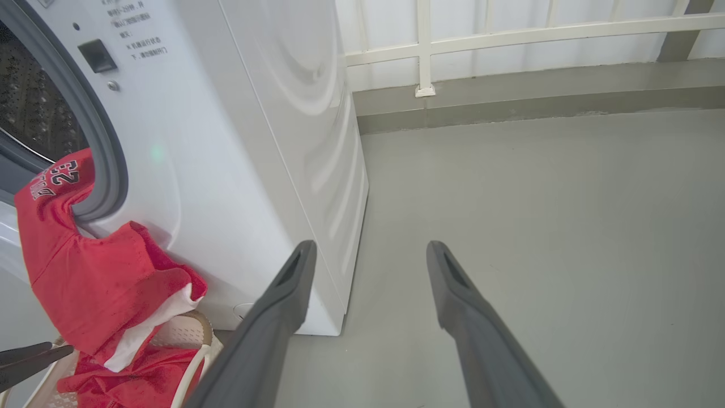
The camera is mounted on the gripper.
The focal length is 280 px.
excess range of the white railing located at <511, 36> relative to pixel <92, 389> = 446 millimetres
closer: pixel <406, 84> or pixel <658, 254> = pixel <658, 254>
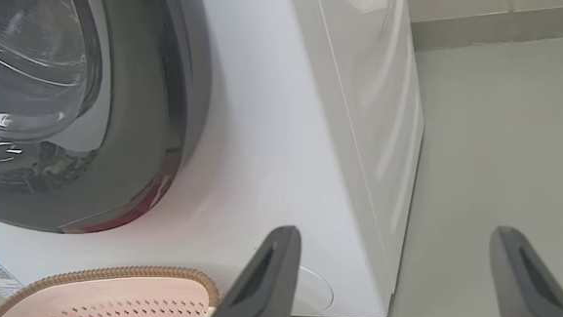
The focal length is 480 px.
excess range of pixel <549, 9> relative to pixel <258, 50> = 534 millimetres
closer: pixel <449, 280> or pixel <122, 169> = pixel <122, 169>
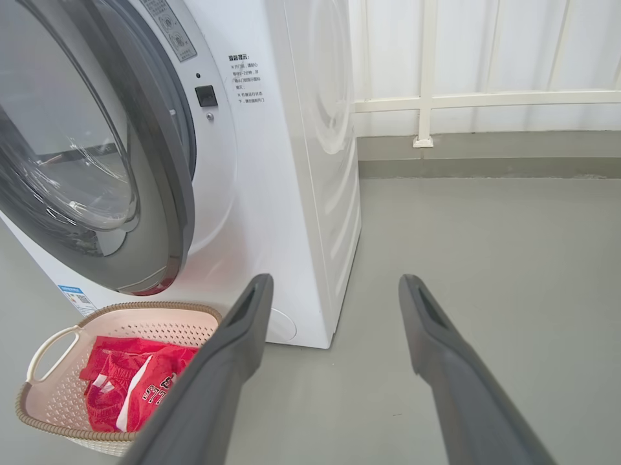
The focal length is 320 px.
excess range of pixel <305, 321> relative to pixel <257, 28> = 230 millimetres
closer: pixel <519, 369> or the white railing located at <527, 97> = pixel <519, 369>
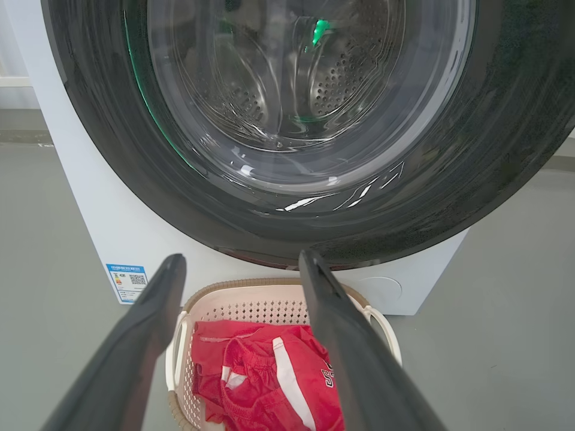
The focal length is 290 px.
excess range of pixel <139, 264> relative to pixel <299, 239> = 64 millimetres
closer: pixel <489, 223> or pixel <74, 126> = pixel <74, 126>
